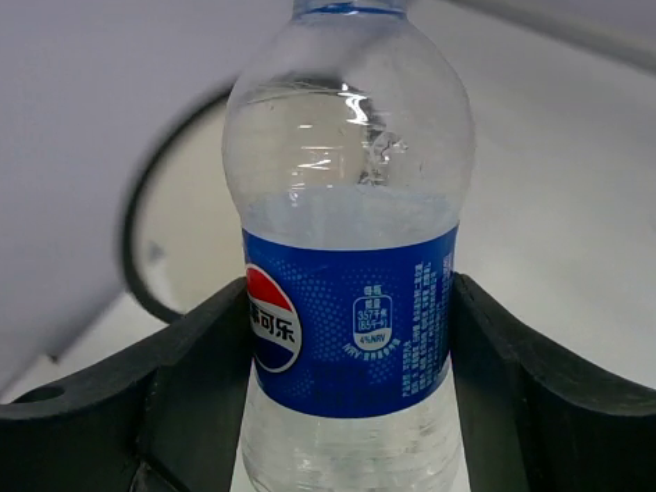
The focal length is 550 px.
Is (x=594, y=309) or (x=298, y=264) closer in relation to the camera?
(x=298, y=264)

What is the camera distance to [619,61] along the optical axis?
55.4 cm

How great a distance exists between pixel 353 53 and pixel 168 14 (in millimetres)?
544

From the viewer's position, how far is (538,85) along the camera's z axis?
1.914 feet

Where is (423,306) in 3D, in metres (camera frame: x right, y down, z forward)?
(0.021, 0.013, 0.120)

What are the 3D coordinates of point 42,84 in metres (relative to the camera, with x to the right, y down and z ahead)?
(-0.279, -0.159, 0.550)

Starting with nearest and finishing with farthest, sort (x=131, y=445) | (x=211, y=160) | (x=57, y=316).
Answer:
(x=131, y=445)
(x=211, y=160)
(x=57, y=316)

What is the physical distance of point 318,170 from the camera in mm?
109

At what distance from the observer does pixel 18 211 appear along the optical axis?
608 millimetres

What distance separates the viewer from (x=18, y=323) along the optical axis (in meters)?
0.68

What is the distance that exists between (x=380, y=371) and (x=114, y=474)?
63 mm

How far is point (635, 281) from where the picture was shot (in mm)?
448

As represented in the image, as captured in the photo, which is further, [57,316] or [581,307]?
[57,316]

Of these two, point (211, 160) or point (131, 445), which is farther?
point (211, 160)

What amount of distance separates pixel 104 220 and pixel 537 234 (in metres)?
0.49

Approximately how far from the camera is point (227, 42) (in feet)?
2.09

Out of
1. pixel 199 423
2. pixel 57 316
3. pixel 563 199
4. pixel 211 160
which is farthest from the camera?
pixel 57 316

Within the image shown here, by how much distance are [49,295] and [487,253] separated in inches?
20.37

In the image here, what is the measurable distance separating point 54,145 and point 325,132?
566 mm

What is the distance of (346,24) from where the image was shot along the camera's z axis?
0.368 ft

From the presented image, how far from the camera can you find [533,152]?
0.55 meters

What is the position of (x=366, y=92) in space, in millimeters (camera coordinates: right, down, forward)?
(8, -31, 108)

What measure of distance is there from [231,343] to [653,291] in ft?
1.42
